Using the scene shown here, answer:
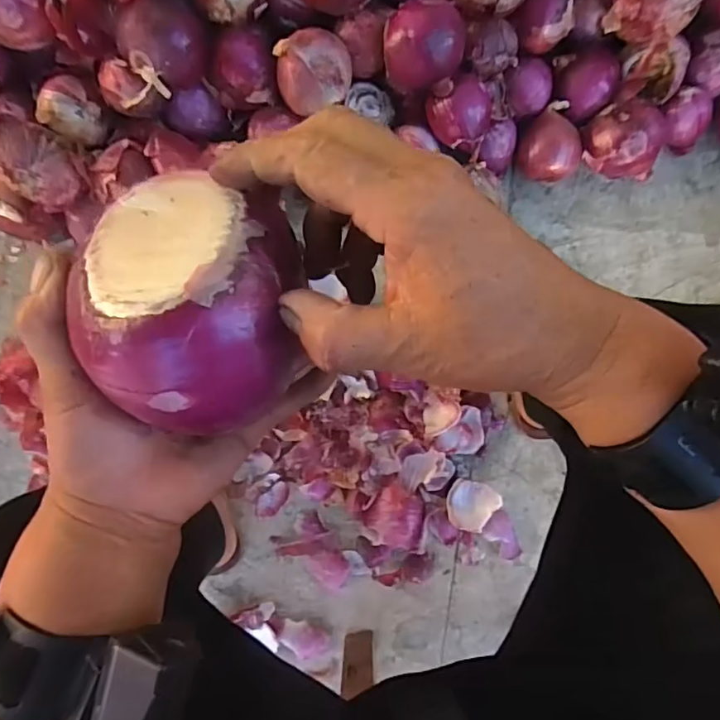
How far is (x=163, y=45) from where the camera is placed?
55.1 centimetres

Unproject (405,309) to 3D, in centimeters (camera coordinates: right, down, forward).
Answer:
(1.6, -1.7, 18.2)

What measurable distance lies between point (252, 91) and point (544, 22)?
0.35 meters

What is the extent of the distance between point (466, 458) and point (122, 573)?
1.813 ft

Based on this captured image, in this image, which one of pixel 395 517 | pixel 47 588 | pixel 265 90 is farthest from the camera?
pixel 395 517

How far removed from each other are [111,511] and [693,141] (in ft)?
2.55

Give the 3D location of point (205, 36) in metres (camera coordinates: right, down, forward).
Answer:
(-0.170, -0.357, 0.592)

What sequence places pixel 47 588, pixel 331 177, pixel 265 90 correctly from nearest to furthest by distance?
pixel 331 177 < pixel 47 588 < pixel 265 90

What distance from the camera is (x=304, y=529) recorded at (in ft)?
2.38

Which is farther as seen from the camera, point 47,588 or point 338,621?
point 338,621

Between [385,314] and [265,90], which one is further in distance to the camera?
[265,90]

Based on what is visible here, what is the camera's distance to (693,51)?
64.4 centimetres

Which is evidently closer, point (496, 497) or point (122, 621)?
point (122, 621)

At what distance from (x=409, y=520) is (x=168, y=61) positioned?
0.60 m

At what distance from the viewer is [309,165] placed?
179mm

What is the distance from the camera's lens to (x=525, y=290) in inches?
6.93

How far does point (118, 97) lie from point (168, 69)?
0.07 m

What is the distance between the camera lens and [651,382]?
0.600ft

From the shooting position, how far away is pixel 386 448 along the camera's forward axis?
0.72 metres

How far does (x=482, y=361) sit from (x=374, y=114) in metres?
0.56

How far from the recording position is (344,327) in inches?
7.12

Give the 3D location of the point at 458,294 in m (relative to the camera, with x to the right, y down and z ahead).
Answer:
(0.032, -0.022, 0.174)

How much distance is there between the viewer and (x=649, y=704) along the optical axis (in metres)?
0.30
